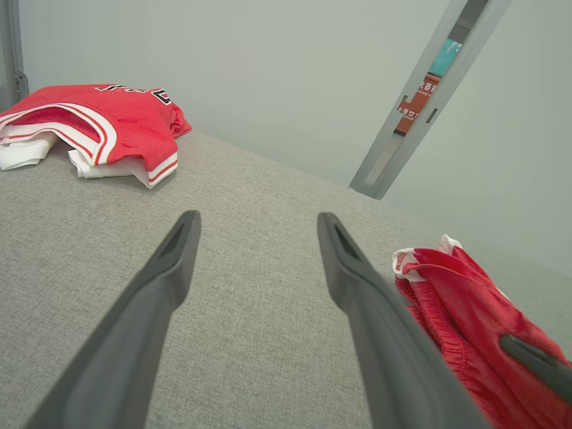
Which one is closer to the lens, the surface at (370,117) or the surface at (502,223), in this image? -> the surface at (370,117)
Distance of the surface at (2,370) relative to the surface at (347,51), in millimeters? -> 731mm
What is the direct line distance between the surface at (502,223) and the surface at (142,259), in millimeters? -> 918mm
